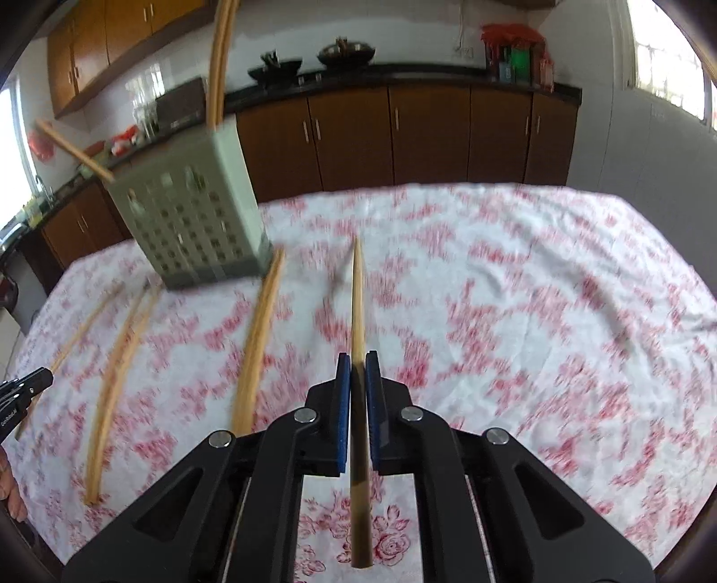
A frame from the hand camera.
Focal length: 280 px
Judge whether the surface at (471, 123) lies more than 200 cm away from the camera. no
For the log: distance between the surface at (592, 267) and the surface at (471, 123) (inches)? Best guess: 49.9 in.
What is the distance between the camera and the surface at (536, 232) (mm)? About 265 mm from the camera.
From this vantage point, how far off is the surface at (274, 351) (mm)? Estimated at 189 mm.
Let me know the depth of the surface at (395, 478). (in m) I'd estimate 0.122 m.
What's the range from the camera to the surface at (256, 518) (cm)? The surface at (256, 518) sits about 4.0 cm away.
